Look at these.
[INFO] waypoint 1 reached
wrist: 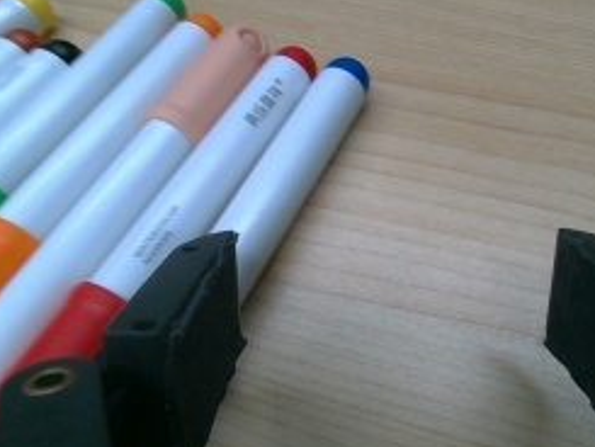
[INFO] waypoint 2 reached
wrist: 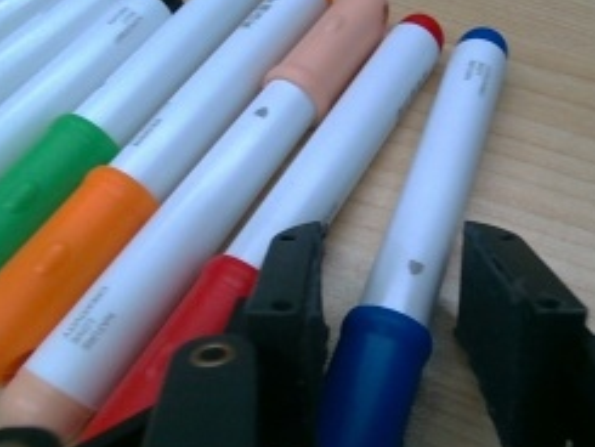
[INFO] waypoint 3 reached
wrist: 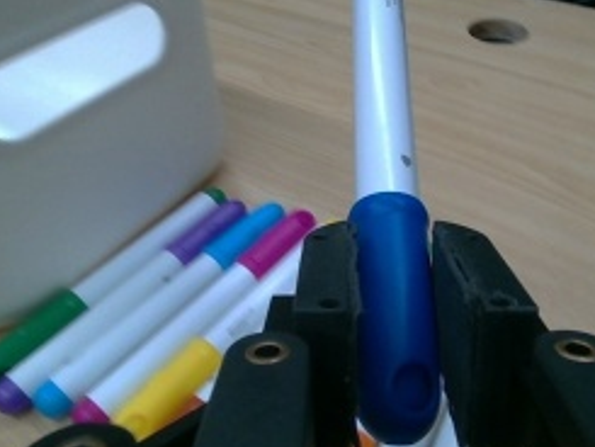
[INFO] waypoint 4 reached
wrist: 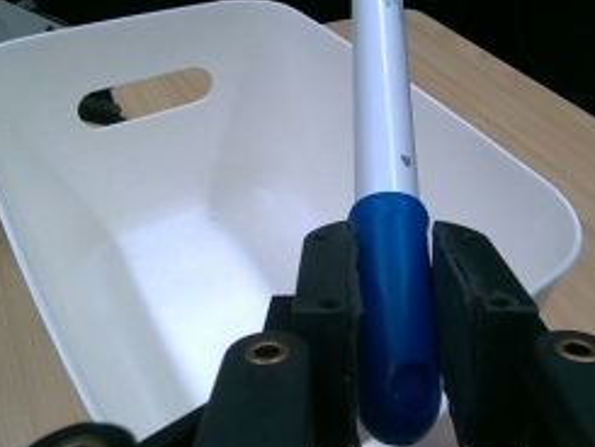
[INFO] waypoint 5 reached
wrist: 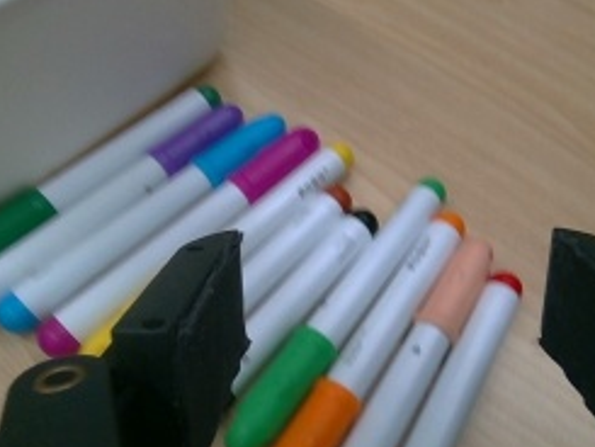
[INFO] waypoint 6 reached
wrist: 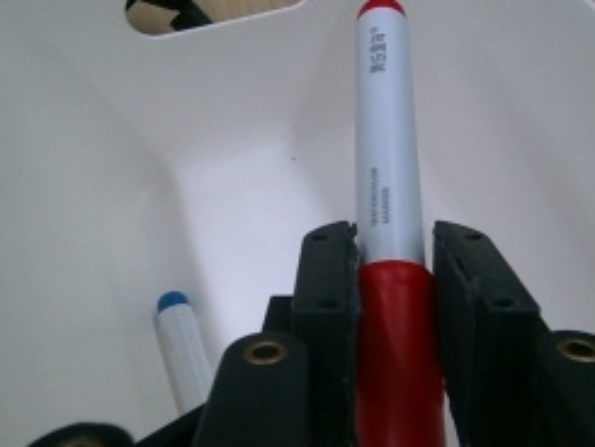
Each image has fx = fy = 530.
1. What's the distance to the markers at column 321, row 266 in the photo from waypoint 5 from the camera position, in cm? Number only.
19.8
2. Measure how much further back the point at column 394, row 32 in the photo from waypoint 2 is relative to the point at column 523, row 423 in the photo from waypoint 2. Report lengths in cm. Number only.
6.8
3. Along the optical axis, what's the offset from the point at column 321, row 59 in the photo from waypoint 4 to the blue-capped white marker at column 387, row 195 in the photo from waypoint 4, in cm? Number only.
-18.2
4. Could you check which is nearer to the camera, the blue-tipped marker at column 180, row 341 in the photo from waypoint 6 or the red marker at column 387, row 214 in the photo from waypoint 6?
red marker
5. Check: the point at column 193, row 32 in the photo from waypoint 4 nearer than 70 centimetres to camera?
yes
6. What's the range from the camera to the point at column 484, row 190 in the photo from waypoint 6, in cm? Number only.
24.0
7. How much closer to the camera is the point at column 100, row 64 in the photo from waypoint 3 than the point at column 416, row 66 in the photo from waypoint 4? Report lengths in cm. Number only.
21.9
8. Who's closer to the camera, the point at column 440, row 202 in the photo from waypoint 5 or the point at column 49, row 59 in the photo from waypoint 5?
point at column 49, row 59 in the photo from waypoint 5
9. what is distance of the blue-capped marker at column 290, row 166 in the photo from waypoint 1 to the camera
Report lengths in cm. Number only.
12.9
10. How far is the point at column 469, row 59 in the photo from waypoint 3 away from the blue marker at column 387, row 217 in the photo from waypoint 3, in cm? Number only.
32.0
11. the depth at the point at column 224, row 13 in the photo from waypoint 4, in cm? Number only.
32.1
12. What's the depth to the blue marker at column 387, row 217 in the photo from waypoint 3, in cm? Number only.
11.5
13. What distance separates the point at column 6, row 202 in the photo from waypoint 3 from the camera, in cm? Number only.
20.4
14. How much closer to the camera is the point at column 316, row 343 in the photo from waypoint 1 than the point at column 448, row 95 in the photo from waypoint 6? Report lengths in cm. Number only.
12.4
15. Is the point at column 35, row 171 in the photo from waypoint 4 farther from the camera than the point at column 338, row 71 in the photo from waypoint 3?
no
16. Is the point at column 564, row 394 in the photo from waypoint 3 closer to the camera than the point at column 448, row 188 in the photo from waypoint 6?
yes
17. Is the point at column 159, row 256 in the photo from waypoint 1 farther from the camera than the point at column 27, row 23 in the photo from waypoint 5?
no
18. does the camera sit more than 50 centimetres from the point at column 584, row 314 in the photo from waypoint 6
no
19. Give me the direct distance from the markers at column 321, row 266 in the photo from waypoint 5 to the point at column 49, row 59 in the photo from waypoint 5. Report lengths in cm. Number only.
11.7
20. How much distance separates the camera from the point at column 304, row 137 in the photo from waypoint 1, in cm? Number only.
13.4
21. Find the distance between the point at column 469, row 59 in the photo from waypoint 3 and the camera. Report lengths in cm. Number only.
39.0
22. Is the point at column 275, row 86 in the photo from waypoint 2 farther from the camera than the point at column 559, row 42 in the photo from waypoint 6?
no
